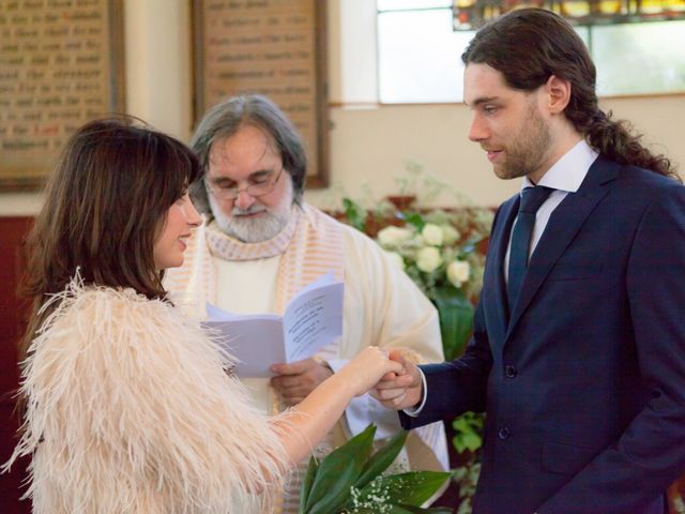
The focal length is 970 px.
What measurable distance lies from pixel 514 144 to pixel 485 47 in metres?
0.24

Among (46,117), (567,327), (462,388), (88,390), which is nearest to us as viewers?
(88,390)

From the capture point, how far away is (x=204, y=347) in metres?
1.94

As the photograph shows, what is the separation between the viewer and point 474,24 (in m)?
4.87

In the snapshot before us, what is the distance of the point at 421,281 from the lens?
3.61 metres

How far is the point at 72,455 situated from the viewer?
71.1 inches

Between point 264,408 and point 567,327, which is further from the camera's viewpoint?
point 264,408

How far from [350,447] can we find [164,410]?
2.40ft

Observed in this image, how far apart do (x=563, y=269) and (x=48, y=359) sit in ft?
3.59

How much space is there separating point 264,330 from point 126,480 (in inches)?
27.5

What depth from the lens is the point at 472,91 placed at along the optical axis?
7.48ft

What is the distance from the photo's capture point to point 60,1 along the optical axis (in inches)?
181

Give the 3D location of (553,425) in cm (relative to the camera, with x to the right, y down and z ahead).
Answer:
(47, 37, 213)

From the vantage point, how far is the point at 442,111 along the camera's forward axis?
15.8ft

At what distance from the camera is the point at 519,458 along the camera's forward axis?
2188 millimetres

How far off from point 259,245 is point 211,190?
23 centimetres

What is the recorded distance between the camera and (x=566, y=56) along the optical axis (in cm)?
223

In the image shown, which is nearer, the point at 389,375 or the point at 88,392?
the point at 88,392

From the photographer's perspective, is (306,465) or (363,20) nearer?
(306,465)

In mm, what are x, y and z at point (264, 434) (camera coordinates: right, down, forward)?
(-151, 345, 1883)

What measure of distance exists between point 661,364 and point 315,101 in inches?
124

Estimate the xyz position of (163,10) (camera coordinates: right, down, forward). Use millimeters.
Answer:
(-873, -1202, 4703)

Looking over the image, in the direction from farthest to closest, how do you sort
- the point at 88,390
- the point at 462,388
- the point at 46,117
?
the point at 46,117 → the point at 462,388 → the point at 88,390
